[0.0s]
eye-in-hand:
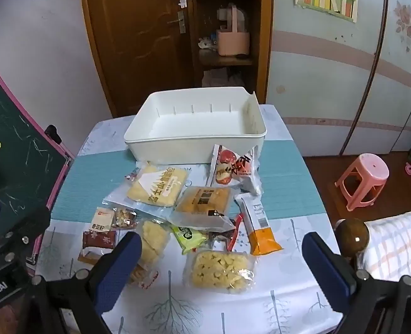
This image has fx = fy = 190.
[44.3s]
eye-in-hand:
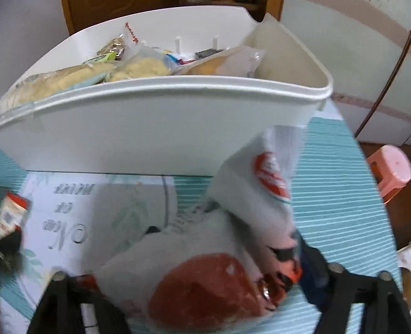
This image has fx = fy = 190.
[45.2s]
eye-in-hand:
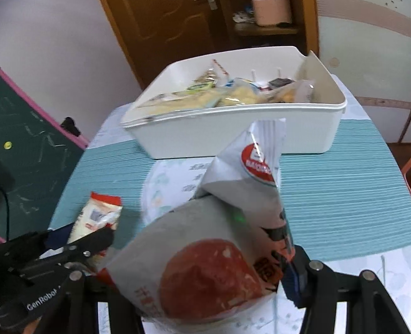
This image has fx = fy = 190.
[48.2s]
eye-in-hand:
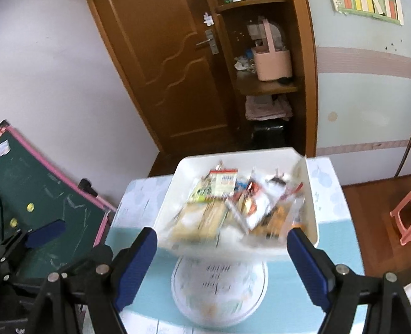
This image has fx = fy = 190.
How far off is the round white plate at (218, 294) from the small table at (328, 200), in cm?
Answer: 32.0cm.
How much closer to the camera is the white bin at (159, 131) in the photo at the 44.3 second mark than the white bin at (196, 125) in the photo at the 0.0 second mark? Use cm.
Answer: 45.8cm.
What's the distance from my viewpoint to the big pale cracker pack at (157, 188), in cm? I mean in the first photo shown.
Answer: 34.9cm.
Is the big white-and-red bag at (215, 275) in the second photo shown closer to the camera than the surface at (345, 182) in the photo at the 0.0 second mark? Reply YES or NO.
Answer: YES.
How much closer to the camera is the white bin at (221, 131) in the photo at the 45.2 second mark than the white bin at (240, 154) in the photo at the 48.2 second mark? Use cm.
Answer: 21.4cm.
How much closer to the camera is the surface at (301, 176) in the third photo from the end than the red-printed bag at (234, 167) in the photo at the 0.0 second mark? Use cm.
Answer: 20.0cm.
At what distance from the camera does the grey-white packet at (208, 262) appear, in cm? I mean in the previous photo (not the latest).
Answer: 6.5cm.
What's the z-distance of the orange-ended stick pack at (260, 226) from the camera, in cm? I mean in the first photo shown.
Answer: 30.5cm.
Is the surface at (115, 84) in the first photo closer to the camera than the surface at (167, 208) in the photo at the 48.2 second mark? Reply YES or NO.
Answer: NO.
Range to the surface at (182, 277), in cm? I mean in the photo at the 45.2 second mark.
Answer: 6.3cm.
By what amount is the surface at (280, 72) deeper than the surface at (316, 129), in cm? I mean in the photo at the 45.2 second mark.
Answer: 16.9cm.
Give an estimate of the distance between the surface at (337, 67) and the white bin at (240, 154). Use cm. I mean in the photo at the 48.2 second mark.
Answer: 60.7cm.
